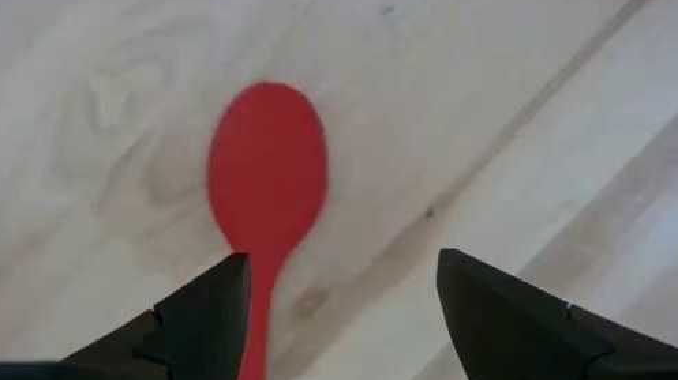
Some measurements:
The separation between the fingertips and the red spoon at <266, 184> measures 5 cm.
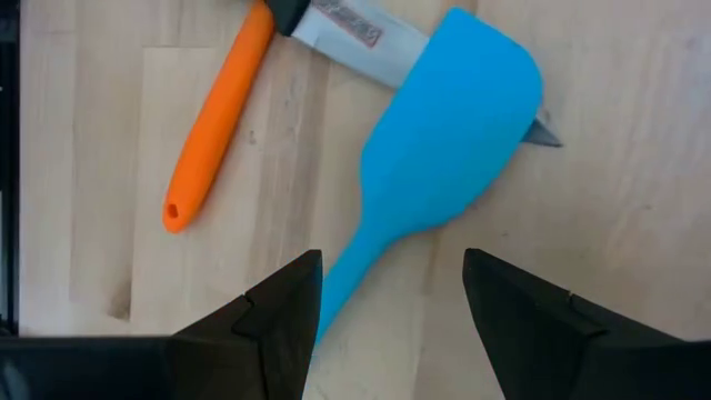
The separation between the fingertips and the blue spatula at <446, 132> measures 4 cm.
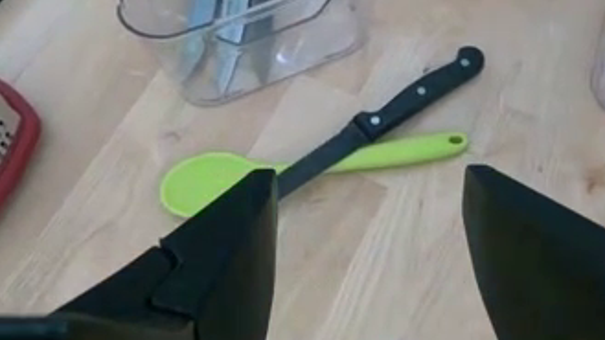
The separation between the fingertips and the knife at <398, 111> measures 29 cm.
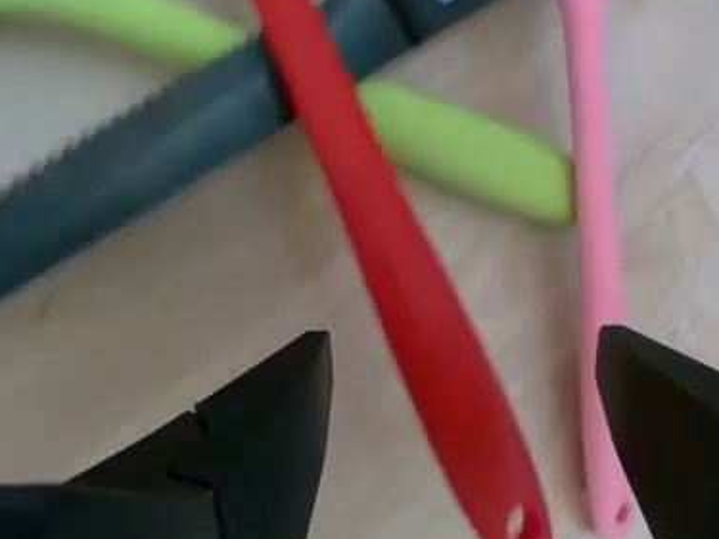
The separation between the fingertips and the black serrated knife at <112, 187> measures 6 cm.
